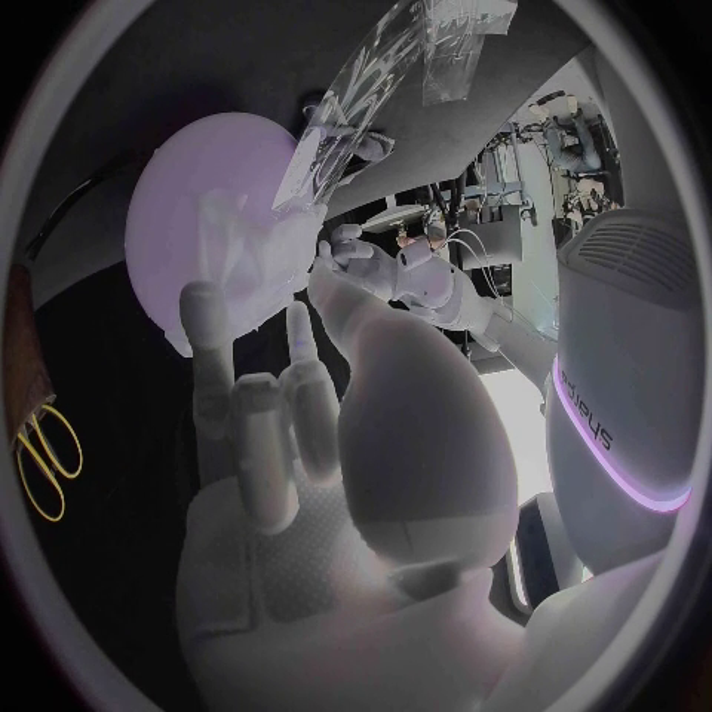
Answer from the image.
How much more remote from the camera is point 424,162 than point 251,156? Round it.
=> 26 cm
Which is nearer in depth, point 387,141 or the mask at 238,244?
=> the mask at 238,244
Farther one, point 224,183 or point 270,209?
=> point 270,209
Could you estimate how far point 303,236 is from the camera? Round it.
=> 14 cm
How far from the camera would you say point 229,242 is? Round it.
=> 10 cm
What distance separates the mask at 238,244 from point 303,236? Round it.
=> 5 cm
